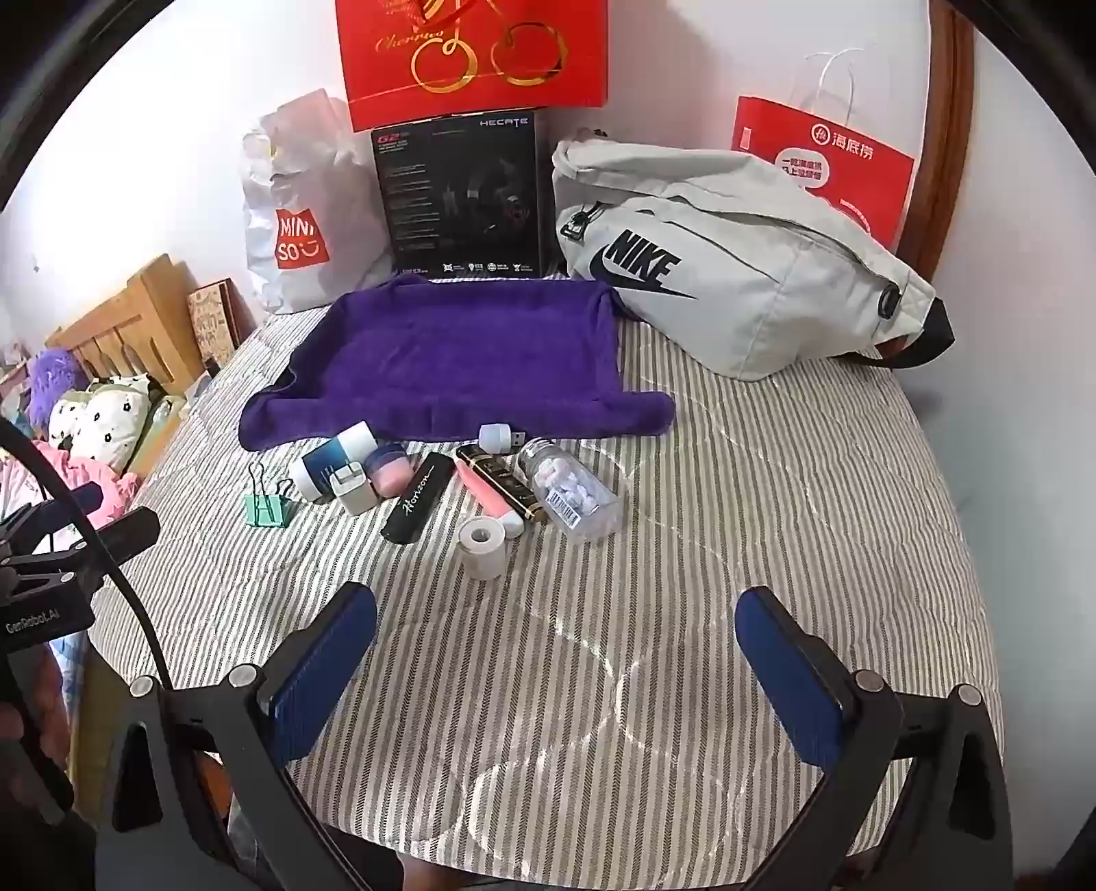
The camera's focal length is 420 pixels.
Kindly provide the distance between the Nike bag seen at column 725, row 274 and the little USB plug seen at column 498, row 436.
240 millimeters
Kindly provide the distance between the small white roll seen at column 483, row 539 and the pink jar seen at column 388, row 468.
102 millimeters
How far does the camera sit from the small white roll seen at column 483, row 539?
259 millimeters
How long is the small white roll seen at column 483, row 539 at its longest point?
41 millimeters
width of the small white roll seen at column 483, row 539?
28 millimeters
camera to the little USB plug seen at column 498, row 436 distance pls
318 millimeters
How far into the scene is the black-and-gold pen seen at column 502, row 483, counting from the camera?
292 millimeters
